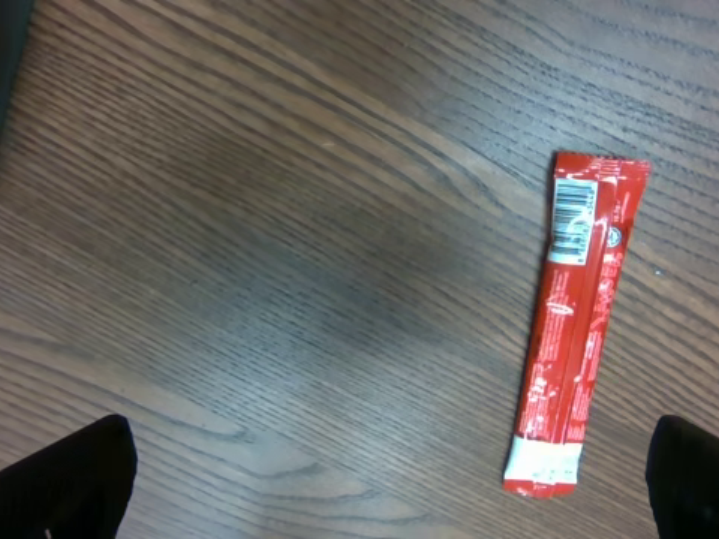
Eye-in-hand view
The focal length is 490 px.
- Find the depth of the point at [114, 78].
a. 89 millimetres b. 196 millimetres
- b
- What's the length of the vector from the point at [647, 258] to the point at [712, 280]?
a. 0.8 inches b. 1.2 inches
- b
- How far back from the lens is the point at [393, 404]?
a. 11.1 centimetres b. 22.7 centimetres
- b
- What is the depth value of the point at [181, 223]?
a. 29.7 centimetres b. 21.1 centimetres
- b
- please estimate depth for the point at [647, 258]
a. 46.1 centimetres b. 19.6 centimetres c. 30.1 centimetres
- b
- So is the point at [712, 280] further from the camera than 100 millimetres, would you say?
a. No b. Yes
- b
